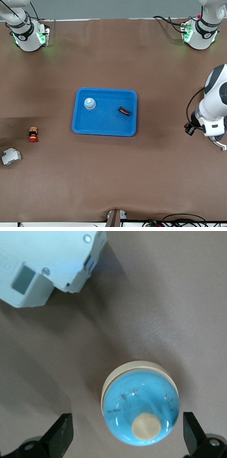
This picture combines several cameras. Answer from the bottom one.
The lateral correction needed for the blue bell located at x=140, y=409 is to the right.
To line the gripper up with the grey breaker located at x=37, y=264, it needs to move 1.7 in to the left.
